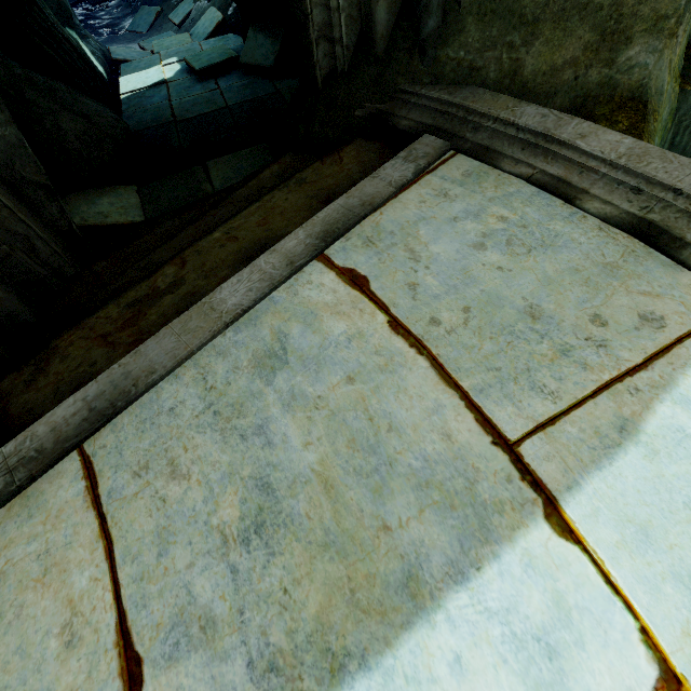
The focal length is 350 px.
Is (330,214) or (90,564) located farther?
(330,214)

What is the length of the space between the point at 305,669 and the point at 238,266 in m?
1.90

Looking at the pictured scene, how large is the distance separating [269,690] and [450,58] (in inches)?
133

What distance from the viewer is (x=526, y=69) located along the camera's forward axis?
7.41 ft

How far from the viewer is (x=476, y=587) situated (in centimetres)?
108

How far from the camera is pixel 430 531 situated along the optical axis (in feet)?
3.84

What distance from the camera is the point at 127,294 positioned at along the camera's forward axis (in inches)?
82.9

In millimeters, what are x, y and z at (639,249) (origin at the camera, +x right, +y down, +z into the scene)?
(1452, -472, 1705)

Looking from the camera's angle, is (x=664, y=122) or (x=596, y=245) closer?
(x=596, y=245)

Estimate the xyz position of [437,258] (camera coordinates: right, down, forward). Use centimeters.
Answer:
(49, -46, 182)

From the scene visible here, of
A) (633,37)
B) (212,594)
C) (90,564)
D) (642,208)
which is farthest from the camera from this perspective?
(633,37)

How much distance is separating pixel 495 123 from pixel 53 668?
3.25 meters

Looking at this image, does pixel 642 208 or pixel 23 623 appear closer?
pixel 23 623

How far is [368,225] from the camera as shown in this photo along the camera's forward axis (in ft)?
6.64

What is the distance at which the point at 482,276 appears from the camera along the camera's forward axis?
1.73 m

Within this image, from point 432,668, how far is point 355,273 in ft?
5.14

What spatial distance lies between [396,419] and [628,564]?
0.83 m

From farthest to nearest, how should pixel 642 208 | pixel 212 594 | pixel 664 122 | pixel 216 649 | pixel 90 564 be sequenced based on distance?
1. pixel 664 122
2. pixel 642 208
3. pixel 90 564
4. pixel 212 594
5. pixel 216 649

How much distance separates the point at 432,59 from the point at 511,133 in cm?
82

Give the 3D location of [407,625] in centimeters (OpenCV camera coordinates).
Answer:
(19, 85, 105)

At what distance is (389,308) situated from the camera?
1688 millimetres

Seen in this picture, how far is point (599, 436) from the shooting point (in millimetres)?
1269

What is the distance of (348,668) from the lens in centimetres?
101
